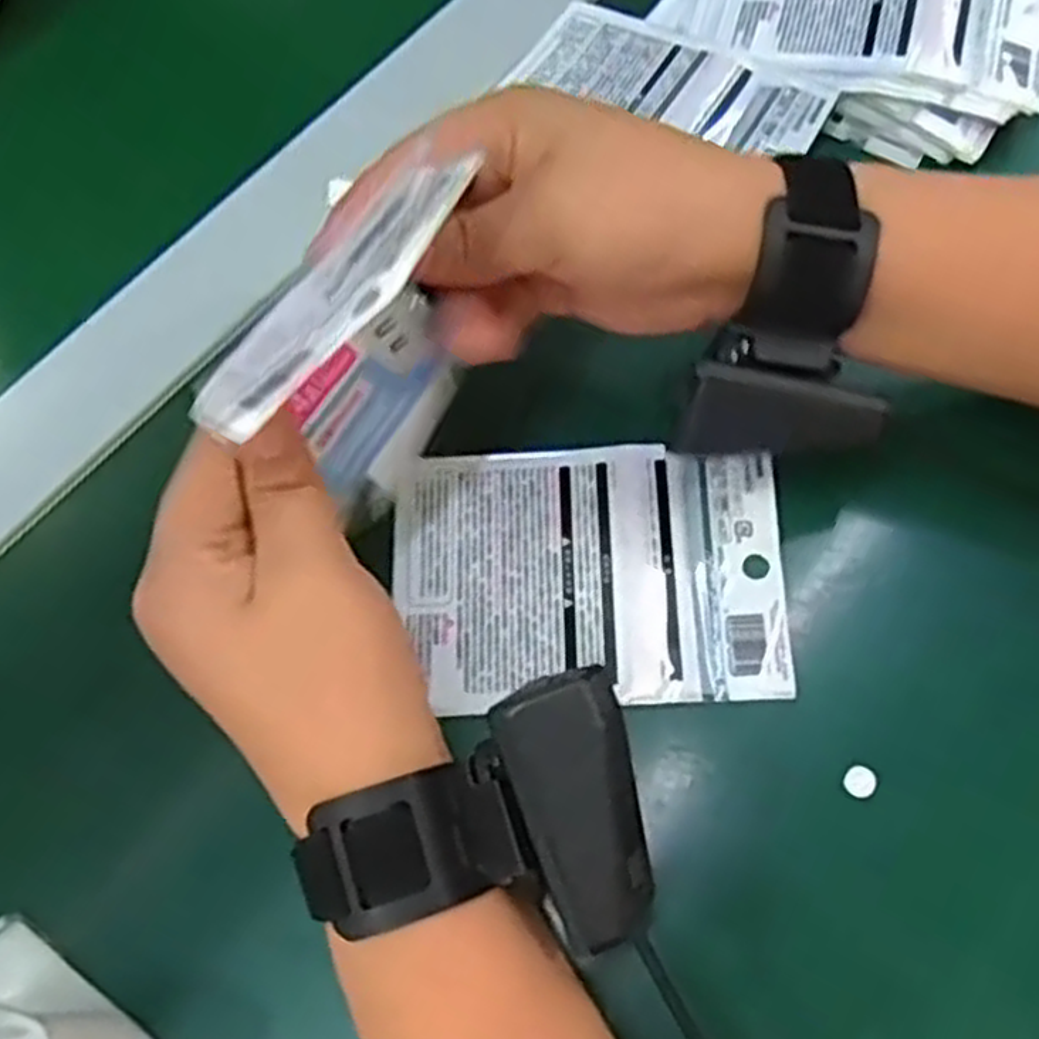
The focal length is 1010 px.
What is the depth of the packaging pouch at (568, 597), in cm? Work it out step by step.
Opposite edges: (392, 582), (785, 582)
Real size ~ 14.1 cm
Apparent size = 785 - 392 = 393 px
Distance = focal length * real size / apparent size = 1010 * 14.1 / 393 = 36.2 cm
